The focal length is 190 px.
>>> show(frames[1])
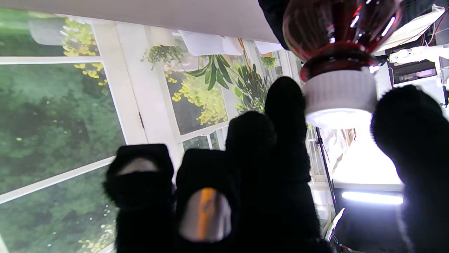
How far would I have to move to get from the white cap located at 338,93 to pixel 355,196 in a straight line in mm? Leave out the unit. 3135
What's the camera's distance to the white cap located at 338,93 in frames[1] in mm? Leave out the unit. 98
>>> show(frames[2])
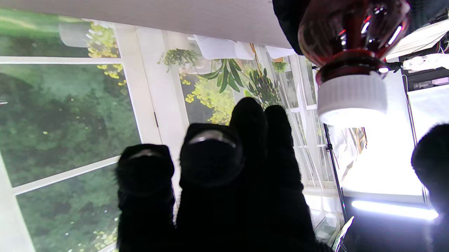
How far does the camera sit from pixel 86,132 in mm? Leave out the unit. 370
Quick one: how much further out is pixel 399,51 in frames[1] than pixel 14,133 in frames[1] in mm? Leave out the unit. 1575
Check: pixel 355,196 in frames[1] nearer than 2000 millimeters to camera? No.
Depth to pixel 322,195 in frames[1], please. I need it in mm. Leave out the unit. 1233
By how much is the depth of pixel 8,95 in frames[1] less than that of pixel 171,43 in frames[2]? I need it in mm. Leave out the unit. 209
